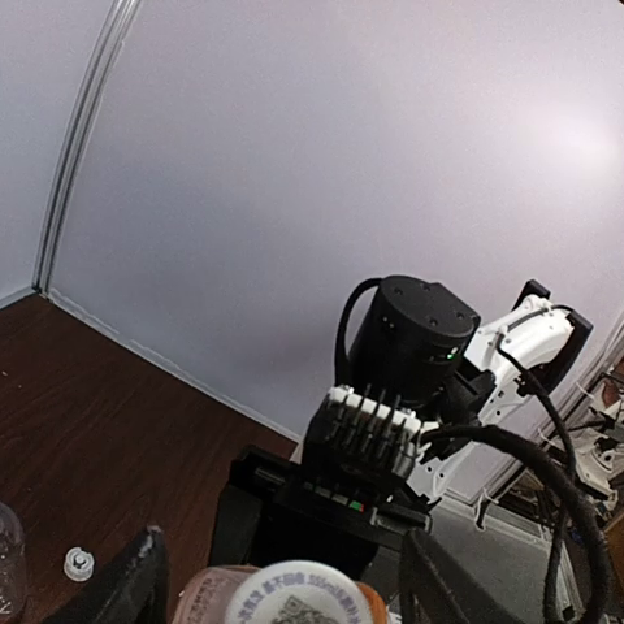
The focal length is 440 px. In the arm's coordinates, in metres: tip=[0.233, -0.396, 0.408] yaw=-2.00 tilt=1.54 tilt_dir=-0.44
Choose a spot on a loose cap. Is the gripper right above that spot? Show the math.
Loose cap: at (79, 563)
Spot straight below the gripper: below the picture
Offset right in the picture ≈ -0.077 m
Offset up in the picture ≈ 0.174 m
Picture right, in the arm's axes = (cos(yaw), sin(yaw)) = (cos(-2.00), sin(-2.00)) = (-0.416, -0.909)
Picture up, in the arm's axes = (-sin(yaw), cos(yaw)) = (0.909, -0.416)
Move = offset right × picture right + offset up × picture up = -0.077 × (-0.416, -0.909) + 0.174 × (0.909, -0.416) = (0.190, -0.002) m
Goal = tip + move = (0.233, -0.396) + (0.190, -0.002) = (0.423, -0.398) m
Length of the move = √(0.190² + (-0.002)²) = 0.190 m
Lined up (within 0.02 m)? 0.190 ≥ 0.02, so no
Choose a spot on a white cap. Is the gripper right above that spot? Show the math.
White cap: at (299, 599)
Spot straight below the gripper: below the picture
Offset right in the picture ≈ -0.003 m
Offset up in the picture ≈ -0.020 m (measured parallel to the ground, though from here the point appears above the landing spot)
Picture right, in the arm's axes = (cos(yaw), sin(yaw)) = (cos(-2.00), sin(-2.00)) = (-0.416, -0.909)
Picture up, in the arm's axes = (-sin(yaw), cos(yaw)) = (0.909, -0.416)
Move = offset right × picture right + offset up × picture up = -0.003 × (-0.416, -0.909) + (-0.020) × (0.909, -0.416) = (-0.017, 0.011) m
Goal = tip + move = (0.233, -0.396) + (-0.017, 0.011) = (0.216, -0.385) m
Length of the move = √((-0.017)² + 0.011²) = 0.02025 m
Lined up (within 0.02 m)? 0.02025 ≥ 0.02, so no
